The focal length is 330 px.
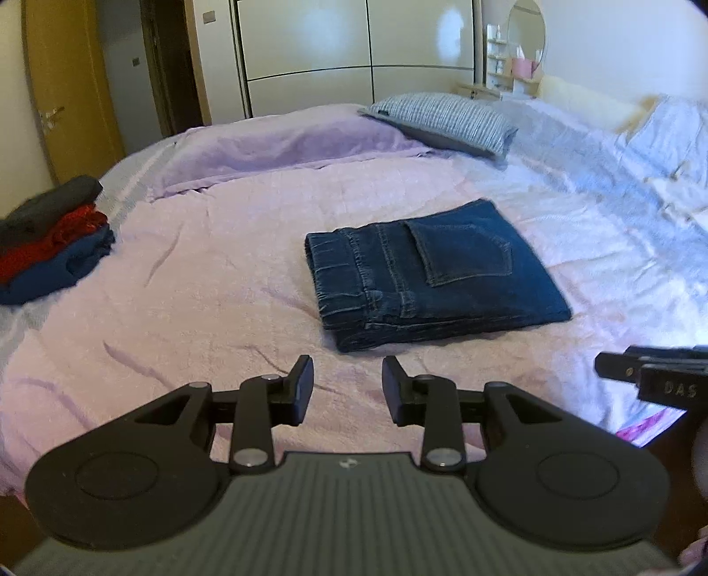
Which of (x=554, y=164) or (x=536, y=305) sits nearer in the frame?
(x=536, y=305)

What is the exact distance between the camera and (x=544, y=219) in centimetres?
49.5

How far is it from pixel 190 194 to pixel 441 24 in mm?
2009

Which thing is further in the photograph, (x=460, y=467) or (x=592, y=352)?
(x=592, y=352)

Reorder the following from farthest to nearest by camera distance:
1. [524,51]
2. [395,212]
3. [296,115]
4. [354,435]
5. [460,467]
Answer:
1. [524,51]
2. [296,115]
3. [395,212]
4. [354,435]
5. [460,467]

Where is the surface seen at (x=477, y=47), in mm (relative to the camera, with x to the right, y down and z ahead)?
(886, -1596, 1687)

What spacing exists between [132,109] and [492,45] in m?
2.764

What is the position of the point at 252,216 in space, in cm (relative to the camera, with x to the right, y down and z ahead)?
(-17.5, -12.3, 58.9)

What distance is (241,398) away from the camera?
0.277 feet

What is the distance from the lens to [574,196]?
22.03 inches

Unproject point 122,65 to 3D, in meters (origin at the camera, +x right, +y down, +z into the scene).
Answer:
(-1.844, -1.783, 1.787)

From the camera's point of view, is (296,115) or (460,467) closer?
(460,467)

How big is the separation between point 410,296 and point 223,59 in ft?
6.318

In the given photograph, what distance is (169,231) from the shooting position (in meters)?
0.560

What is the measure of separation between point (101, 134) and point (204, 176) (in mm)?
1736

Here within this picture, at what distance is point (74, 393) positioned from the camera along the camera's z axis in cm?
24.1

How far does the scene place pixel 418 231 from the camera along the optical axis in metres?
0.385

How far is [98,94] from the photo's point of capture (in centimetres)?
132.4

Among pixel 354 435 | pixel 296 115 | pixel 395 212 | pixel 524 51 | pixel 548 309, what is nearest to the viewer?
pixel 354 435

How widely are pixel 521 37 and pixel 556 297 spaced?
193.6 centimetres

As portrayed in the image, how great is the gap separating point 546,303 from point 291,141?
26.01 inches

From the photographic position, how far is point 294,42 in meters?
1.576

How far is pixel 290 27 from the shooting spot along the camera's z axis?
151.0cm
